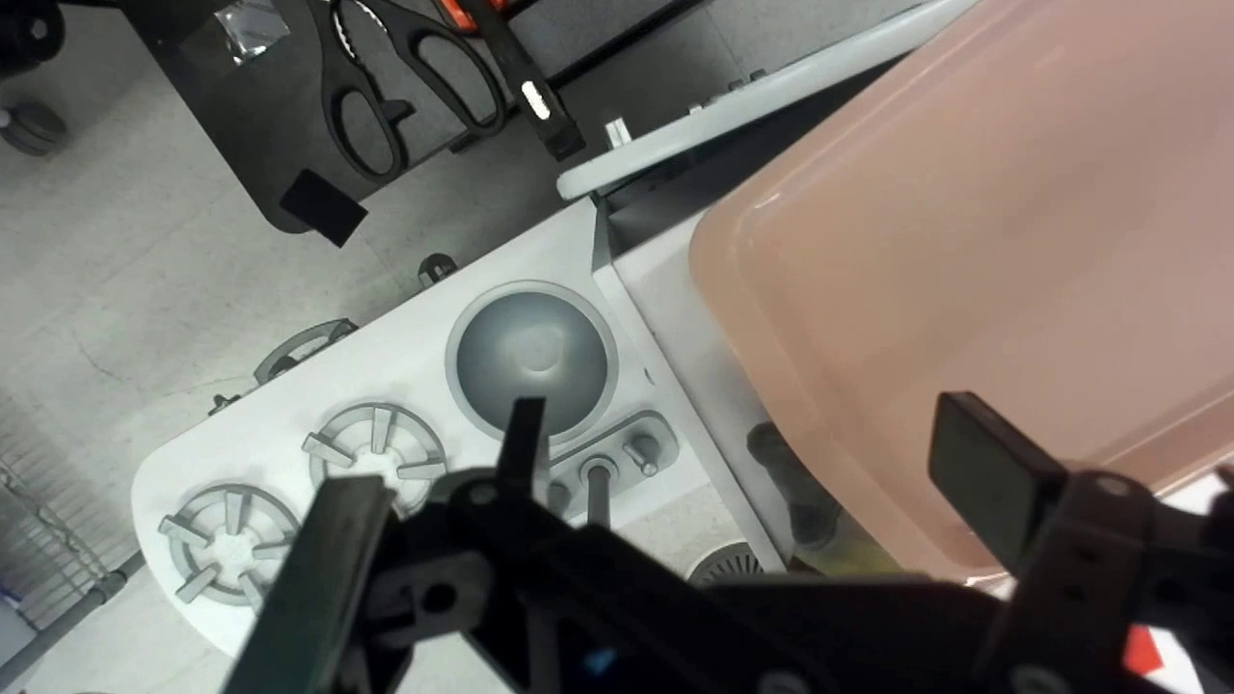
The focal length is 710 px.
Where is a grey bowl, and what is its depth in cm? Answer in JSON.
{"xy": [533, 348], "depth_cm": 68.5}
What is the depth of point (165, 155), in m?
1.06
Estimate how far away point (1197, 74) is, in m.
0.19
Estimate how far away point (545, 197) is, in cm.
105.5
